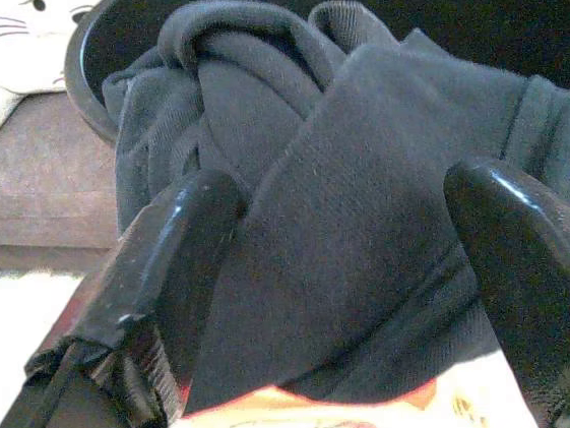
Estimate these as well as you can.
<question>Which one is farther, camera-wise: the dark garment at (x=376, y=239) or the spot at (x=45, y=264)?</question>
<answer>The spot at (x=45, y=264).</answer>
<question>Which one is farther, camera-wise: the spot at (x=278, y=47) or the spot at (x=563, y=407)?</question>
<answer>The spot at (x=278, y=47).</answer>
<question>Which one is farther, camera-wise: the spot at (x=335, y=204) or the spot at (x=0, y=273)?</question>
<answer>The spot at (x=0, y=273).</answer>
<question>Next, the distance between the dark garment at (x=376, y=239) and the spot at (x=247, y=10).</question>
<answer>8.1 cm.</answer>
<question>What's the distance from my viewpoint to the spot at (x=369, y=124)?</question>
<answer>10.8 cm.</answer>
